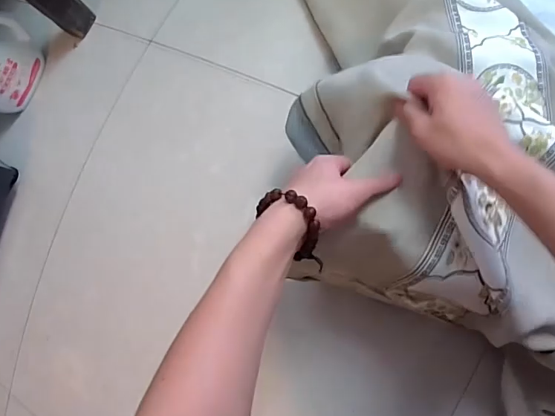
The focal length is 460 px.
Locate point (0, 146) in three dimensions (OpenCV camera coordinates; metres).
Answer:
(-0.636, -0.146, 0.893)

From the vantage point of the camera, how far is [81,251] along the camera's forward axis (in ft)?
2.720

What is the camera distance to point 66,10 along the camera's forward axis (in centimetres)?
80.2

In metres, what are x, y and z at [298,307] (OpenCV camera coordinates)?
(0.031, 0.154, 0.700)

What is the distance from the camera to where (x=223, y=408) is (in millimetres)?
296

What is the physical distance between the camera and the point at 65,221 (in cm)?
83.9

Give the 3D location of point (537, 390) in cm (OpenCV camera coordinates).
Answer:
(34.9, 25.1, 51.6)

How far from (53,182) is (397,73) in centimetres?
71.0

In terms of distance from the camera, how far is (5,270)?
86.7 cm

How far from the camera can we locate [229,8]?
2.709 feet

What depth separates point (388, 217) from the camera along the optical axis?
44.9cm

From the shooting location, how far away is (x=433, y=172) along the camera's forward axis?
44.3 centimetres

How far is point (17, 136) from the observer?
88.8 centimetres
